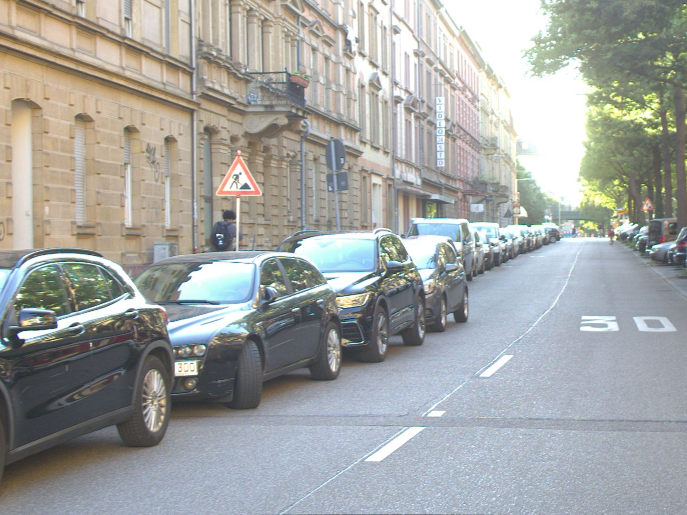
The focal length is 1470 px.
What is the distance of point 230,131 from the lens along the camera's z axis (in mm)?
36925

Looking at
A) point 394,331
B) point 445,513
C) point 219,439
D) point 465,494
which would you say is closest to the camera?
point 445,513

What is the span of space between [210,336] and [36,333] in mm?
3858

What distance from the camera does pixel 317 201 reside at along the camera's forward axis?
48.7m

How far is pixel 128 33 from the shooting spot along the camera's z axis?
29.3 meters

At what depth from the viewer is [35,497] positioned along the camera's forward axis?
915cm

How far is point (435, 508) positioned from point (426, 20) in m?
71.6

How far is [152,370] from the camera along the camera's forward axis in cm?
1090

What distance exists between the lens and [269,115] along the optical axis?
3983 centimetres

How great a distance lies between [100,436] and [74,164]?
17.0 meters

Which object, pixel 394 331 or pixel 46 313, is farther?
pixel 394 331

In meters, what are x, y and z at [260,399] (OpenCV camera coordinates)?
(-0.75, 1.27, 13.26)

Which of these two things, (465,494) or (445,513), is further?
(465,494)

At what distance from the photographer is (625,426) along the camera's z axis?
12175 mm

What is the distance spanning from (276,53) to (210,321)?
30.7 metres

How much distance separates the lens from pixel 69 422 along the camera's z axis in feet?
30.5

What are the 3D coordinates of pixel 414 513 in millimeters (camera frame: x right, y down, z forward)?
(399, 1434, 8298)

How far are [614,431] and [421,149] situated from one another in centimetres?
6350

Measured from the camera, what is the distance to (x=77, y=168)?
26.6 meters

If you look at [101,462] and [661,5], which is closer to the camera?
[101,462]

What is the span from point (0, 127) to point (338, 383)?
963 cm

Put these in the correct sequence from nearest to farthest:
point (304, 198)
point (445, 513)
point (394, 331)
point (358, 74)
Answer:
1. point (445, 513)
2. point (394, 331)
3. point (304, 198)
4. point (358, 74)

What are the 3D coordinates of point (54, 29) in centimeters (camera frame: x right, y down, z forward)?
(-499, -392, 2553)
